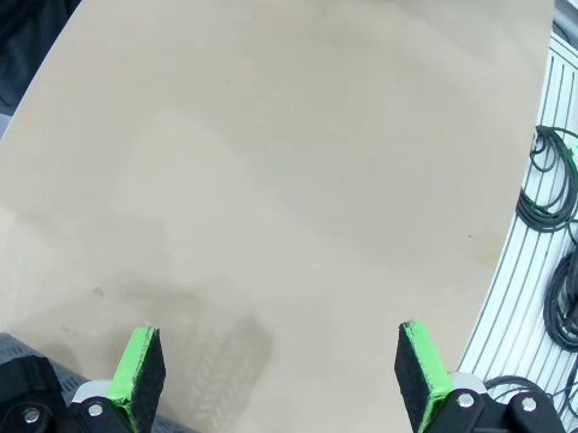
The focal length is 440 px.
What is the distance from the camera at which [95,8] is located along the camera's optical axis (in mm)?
447

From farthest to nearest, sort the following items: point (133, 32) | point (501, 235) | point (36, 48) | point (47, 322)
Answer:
point (36, 48) > point (501, 235) > point (133, 32) > point (47, 322)

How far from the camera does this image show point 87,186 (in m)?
0.434

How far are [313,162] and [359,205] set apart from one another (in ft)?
0.229

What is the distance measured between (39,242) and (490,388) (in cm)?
68.6

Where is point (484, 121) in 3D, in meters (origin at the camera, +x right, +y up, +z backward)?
(0.248, 0.117, -0.502)

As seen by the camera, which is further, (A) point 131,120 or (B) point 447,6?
(B) point 447,6

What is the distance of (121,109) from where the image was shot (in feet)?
1.457

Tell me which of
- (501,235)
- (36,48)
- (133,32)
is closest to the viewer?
(133,32)

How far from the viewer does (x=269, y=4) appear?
1.560 ft

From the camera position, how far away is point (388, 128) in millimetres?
483

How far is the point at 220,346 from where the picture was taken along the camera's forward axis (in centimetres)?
44.1

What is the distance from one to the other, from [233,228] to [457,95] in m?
0.316

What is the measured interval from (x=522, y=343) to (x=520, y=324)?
35 mm

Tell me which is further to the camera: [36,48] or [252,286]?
[36,48]

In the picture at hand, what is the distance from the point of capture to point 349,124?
0.477m

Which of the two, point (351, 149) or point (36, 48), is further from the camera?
point (36, 48)

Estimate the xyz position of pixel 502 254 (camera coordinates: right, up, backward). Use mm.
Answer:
(347, -65, -647)

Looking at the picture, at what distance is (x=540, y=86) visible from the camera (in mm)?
521

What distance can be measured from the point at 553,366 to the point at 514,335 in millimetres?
121

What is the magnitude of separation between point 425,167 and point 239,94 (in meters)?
0.228

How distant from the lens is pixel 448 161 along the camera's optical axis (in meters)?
0.491

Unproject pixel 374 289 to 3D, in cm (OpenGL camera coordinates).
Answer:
(9.4, -8.1, -46.8)
